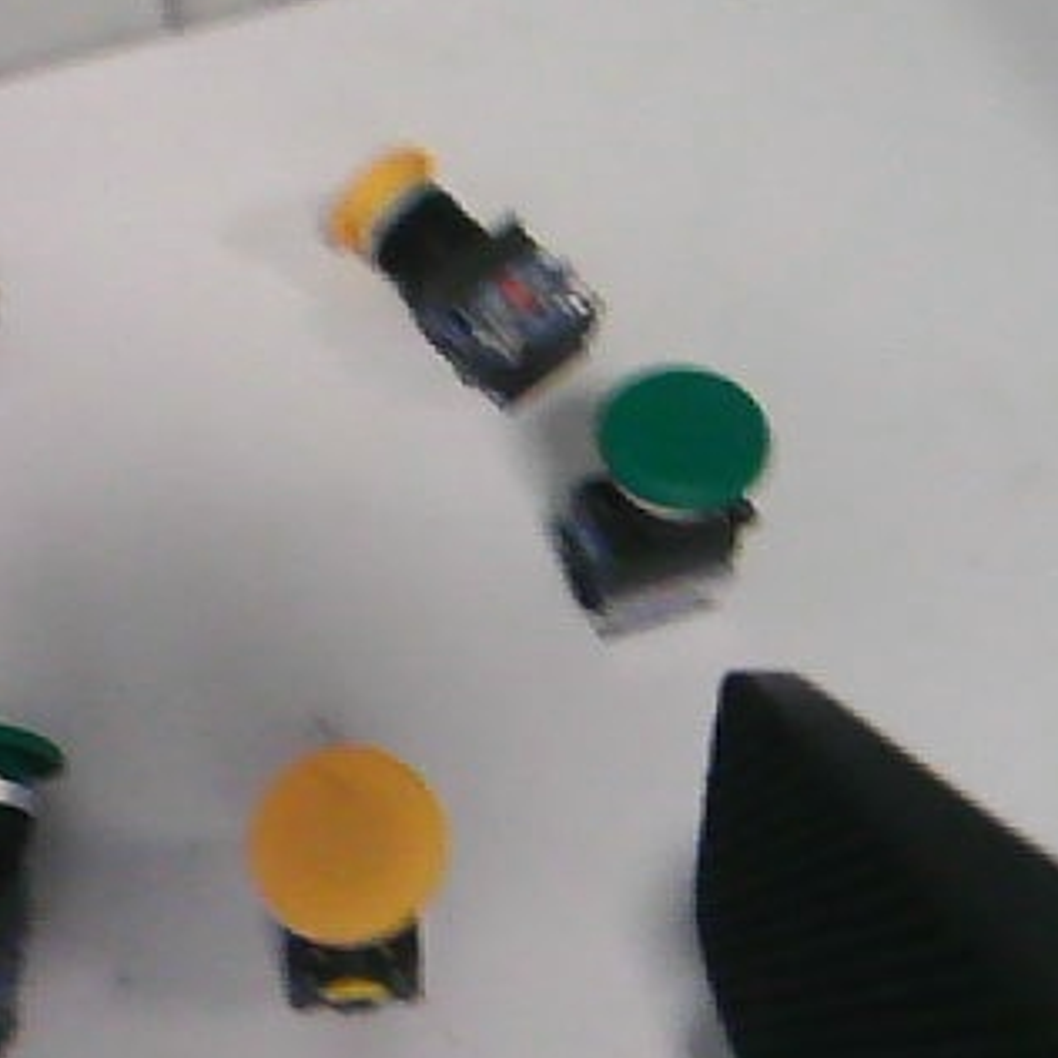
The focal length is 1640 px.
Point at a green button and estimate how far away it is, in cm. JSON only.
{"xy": [688, 440], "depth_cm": 36.3}
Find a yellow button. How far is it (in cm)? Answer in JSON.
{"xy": [343, 845], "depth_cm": 30.8}
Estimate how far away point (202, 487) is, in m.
0.450
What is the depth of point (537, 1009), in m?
0.370
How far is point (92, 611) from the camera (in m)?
0.431
